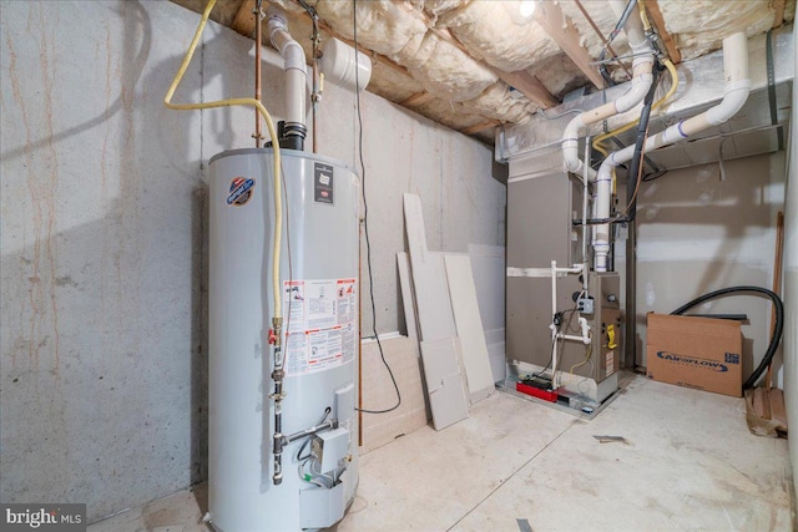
Q: Can you tell how far the black hose seen at (776, 329) is from the camera, in metres?
A: Approximately 2.17 meters.
Q: I'd like to know the width of the copper pipe seen at (316, 104). [metres]
A: Looks like 0.02 meters.
Q: Is the cardboard box seen at (695, 353)'s width under 0.9 meters? Answer yes or no.
A: Yes.
Q: Let me know the depth of the drywall sheet leaning on wall seen at (469, 327). [metres]
A: It's roughly 2.15 meters from the lens.
Q: What does the drywall sheet leaning on wall seen at (469, 327) measure lengthwise, in metres?
A: It comes to about 0.81 meters.
